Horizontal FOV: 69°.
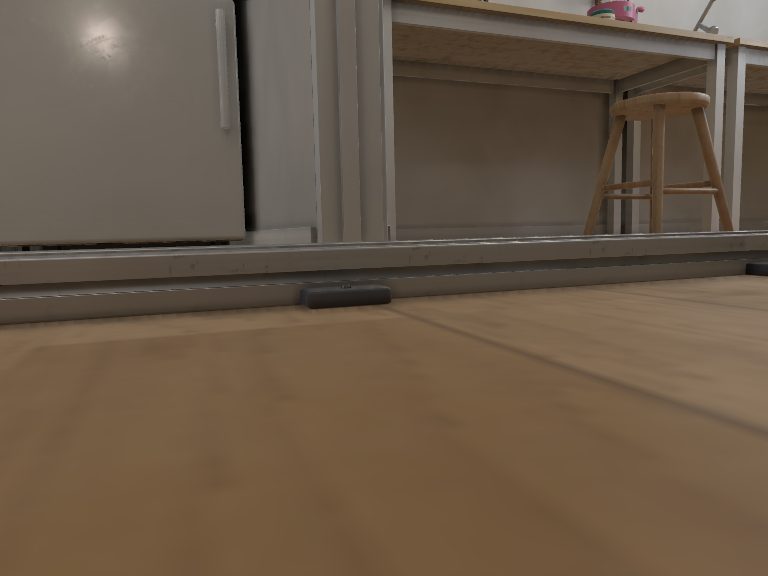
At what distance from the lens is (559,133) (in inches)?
106.12

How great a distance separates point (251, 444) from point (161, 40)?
5.114ft

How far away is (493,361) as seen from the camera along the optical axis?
0.217 m

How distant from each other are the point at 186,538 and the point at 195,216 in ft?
4.929

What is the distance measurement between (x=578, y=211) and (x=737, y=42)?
0.921 m

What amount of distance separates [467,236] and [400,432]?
245.5 cm

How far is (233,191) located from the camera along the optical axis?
153.1 cm

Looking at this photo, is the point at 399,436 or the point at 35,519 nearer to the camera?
the point at 35,519

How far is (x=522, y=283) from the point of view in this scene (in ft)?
1.522

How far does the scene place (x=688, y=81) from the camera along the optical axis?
9.084 feet

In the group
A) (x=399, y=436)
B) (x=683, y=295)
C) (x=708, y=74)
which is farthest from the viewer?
(x=708, y=74)

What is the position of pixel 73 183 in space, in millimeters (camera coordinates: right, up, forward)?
(-771, 259, 1394)

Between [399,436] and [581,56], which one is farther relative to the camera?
[581,56]

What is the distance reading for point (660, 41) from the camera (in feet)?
6.911

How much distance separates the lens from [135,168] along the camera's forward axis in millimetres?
1441

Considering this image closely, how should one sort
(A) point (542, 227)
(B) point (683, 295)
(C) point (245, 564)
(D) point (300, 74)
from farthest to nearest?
(A) point (542, 227), (D) point (300, 74), (B) point (683, 295), (C) point (245, 564)

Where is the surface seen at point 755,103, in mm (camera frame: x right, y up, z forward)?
(2019, 1003, 3054)

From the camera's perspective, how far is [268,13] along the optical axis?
1217 millimetres

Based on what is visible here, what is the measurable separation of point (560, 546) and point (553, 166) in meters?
2.796

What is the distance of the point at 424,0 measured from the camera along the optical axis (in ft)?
5.676

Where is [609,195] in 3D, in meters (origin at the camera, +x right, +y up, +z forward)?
(0.776, 0.318, 1.932)

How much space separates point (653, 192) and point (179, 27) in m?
1.411

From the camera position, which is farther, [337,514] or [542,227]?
[542,227]
